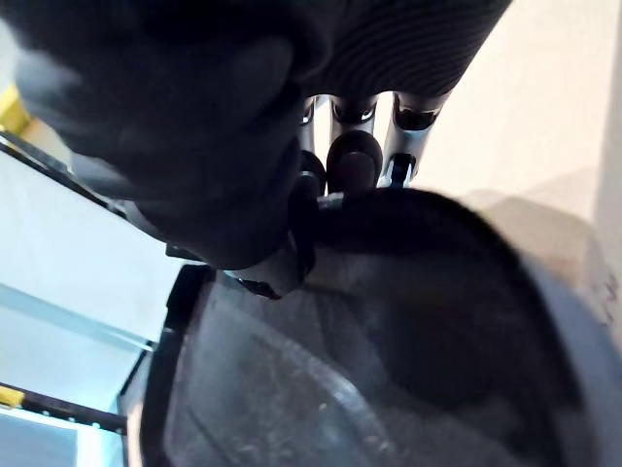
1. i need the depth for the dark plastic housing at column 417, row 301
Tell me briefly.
I'd say 5.3 inches.
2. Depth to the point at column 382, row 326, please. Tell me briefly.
Around 5.4 inches.
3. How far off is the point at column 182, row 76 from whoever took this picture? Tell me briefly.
The point at column 182, row 76 sits about 1.6 inches away.
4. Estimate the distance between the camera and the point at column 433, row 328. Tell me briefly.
5.2 inches.
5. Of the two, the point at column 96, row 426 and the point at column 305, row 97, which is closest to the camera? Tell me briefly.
the point at column 305, row 97
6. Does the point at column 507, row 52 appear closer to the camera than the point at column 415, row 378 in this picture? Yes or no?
no
